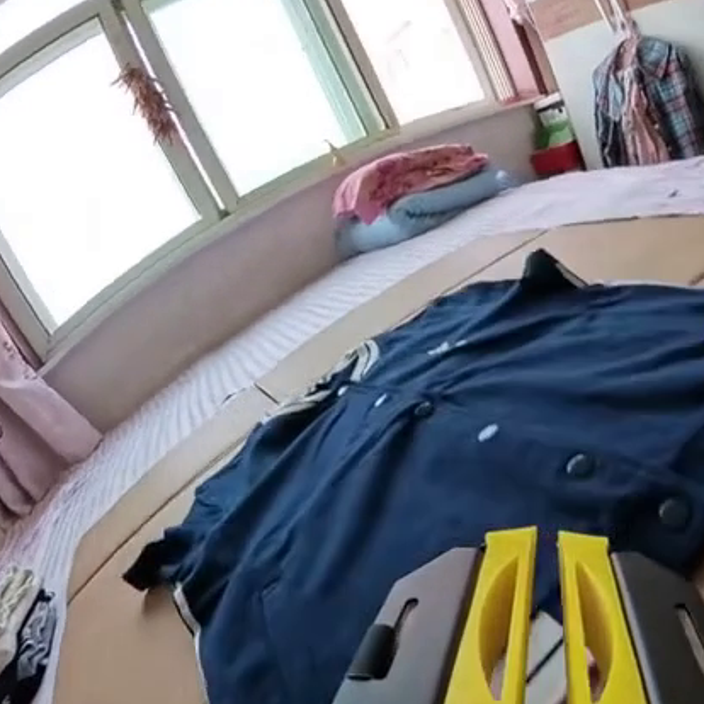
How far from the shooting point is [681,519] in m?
0.269

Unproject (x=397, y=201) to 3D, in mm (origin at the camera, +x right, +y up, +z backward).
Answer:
(195, 798, -2605)

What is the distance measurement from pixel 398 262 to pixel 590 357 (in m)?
1.580

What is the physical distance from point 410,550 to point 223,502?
1.563ft

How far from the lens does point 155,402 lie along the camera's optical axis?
251.9 cm

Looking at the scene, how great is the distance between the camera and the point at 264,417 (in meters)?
1.059

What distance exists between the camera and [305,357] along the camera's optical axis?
1.346 meters

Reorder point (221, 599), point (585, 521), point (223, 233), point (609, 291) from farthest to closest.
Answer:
point (223, 233) > point (609, 291) > point (221, 599) > point (585, 521)

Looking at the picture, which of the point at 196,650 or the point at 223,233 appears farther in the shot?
the point at 223,233

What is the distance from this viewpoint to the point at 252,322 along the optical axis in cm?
293.8

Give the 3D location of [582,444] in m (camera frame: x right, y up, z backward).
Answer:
(0.210, -0.078, -0.403)

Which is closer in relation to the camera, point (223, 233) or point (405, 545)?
point (405, 545)

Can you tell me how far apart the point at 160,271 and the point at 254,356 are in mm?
1351

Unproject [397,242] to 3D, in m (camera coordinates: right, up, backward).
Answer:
(0.212, 0.584, -2.636)

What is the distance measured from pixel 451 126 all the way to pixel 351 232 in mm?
1327

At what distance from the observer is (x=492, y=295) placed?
963 mm

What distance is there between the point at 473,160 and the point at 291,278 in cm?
126.0

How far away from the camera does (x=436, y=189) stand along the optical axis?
2.623m

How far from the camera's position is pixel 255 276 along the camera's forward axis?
3.089 m

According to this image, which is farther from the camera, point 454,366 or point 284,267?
point 284,267

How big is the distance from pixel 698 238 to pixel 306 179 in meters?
2.745

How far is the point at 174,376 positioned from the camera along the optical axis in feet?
9.580

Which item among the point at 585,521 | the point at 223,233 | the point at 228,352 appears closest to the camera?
the point at 585,521
